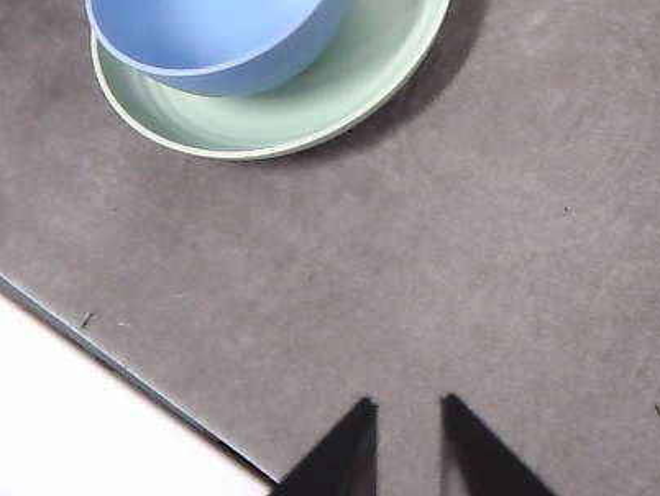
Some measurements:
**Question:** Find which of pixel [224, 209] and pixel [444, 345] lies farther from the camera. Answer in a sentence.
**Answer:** That's pixel [224, 209].

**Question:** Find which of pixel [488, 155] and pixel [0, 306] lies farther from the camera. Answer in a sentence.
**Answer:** That's pixel [0, 306].

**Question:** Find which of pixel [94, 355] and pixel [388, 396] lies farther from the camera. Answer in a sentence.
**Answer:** That's pixel [94, 355].

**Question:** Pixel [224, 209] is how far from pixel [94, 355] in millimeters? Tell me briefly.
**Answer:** Somewhere around 96 millimetres.

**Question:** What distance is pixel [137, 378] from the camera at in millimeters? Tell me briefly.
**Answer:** About 365 millimetres.

